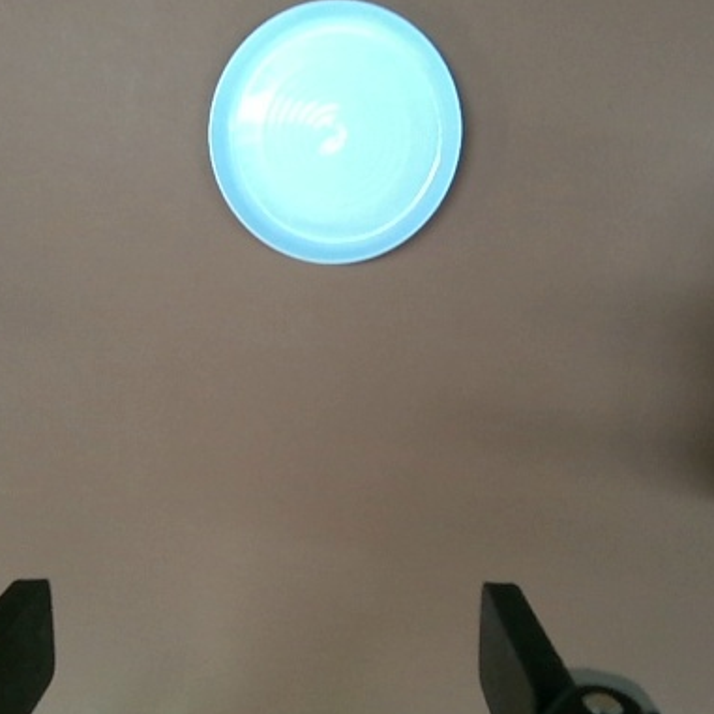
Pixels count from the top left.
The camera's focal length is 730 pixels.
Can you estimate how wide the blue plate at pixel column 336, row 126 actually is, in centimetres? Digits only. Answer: 18.6
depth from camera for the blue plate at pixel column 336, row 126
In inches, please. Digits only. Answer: 21.1
